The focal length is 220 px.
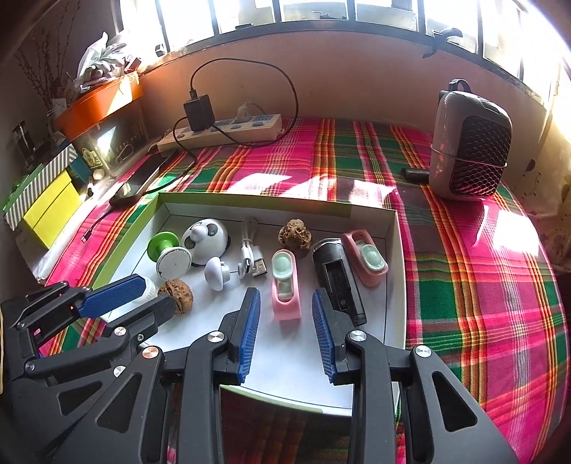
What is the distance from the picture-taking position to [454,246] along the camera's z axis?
0.551ft

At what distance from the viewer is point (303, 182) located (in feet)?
0.823

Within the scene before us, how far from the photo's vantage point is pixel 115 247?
0.221m

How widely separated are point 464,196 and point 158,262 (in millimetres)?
322

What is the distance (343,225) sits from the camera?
0.181 metres

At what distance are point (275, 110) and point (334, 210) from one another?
349 millimetres

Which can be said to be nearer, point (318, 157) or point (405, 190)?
point (405, 190)

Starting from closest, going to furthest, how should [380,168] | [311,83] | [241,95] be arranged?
[380,168] → [311,83] → [241,95]

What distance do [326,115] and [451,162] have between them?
0.299m

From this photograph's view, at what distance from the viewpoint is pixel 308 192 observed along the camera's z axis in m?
0.234

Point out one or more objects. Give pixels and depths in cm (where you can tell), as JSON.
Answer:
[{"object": "USB cable", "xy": [251, 250]}, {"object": "pink clip", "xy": [284, 282], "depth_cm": 14.3}, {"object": "smooth brown walnut", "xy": [178, 291], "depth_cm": 14.7}, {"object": "heater", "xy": [467, 157]}, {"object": "rough walnut", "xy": [293, 232], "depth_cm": 16.1}]

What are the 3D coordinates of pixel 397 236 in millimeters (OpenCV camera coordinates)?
(83, -2, 145)

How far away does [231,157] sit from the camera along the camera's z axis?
311 millimetres

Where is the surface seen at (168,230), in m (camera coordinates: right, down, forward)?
(-0.128, -0.010, 0.220)

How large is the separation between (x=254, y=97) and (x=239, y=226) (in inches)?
13.53

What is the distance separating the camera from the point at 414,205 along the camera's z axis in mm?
211

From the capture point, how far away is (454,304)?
13.4 cm

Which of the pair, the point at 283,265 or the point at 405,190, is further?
the point at 405,190
